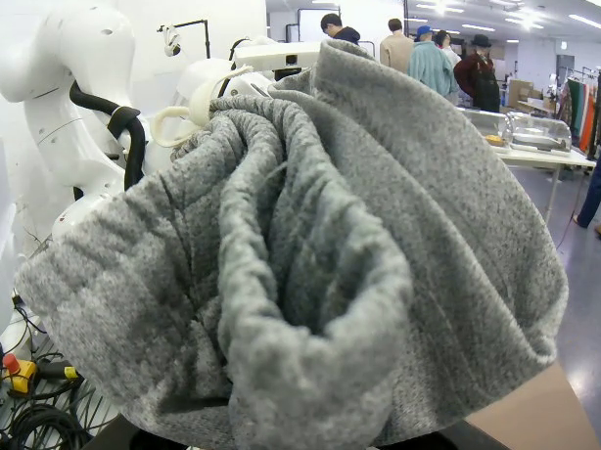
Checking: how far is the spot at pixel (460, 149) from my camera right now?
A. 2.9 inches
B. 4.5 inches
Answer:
A.
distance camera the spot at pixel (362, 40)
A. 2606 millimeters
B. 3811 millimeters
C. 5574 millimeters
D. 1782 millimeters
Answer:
B.
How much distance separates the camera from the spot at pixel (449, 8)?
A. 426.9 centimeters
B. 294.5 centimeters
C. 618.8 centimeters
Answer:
A.
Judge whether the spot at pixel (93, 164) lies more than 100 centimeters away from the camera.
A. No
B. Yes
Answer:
A.
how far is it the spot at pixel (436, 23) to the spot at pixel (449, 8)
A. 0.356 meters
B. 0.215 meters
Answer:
A.
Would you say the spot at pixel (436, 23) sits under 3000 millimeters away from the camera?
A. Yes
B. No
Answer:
B.
